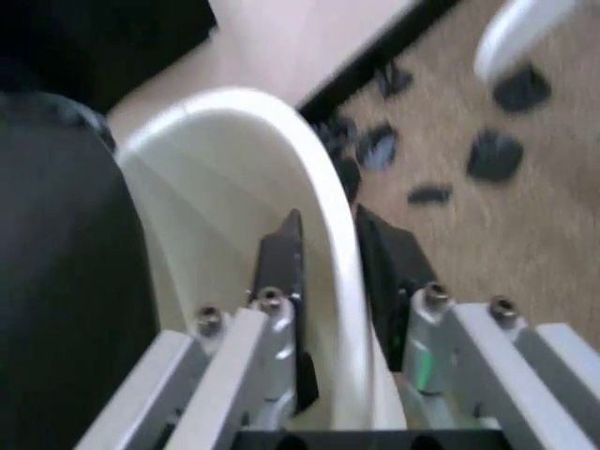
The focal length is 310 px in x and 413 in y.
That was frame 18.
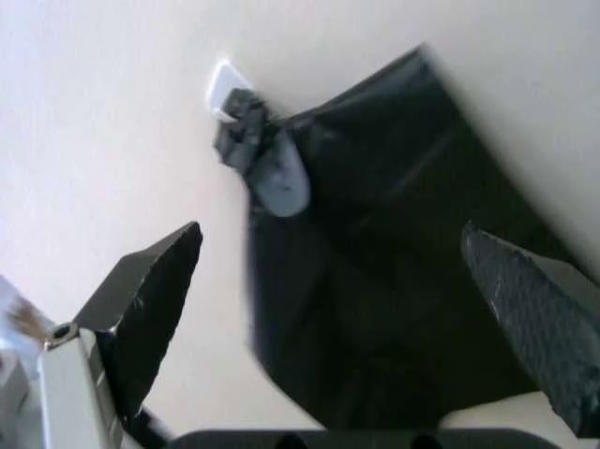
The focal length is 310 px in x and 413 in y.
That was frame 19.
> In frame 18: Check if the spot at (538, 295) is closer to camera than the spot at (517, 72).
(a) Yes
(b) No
a
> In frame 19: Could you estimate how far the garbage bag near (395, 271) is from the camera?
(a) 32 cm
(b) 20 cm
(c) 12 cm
a
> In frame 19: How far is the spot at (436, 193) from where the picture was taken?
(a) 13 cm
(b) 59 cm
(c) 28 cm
c
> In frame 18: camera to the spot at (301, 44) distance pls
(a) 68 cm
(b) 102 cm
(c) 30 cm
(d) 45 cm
d
